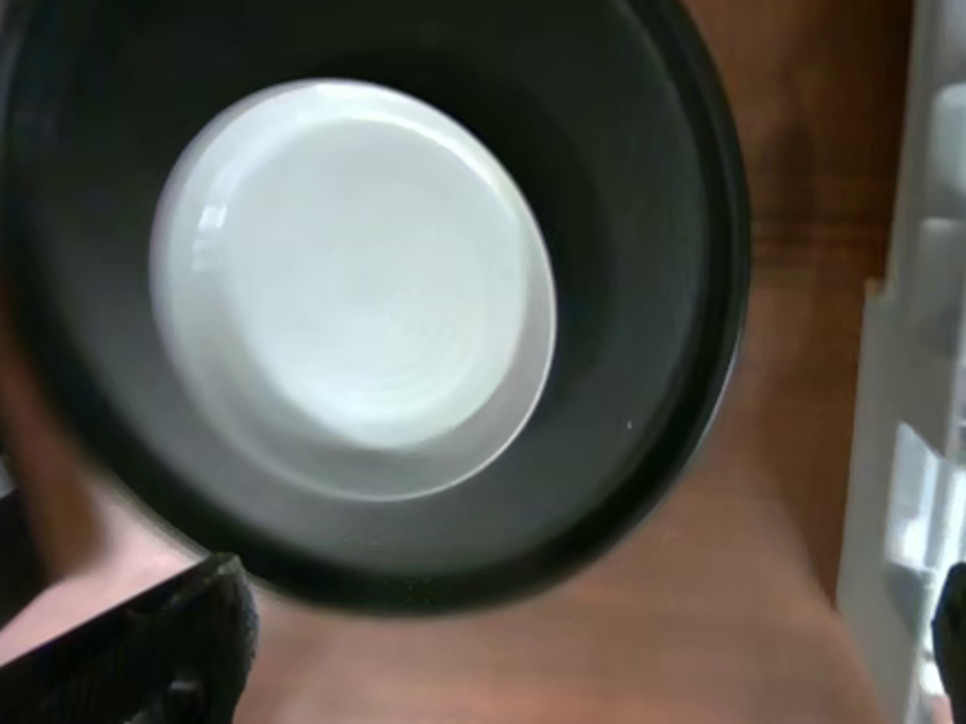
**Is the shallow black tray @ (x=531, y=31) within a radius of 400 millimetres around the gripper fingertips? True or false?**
true

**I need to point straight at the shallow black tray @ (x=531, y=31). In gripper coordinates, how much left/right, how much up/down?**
left by 26 millimetres, up by 63 millimetres

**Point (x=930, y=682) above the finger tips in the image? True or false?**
false

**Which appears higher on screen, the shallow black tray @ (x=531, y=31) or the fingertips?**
the shallow black tray @ (x=531, y=31)

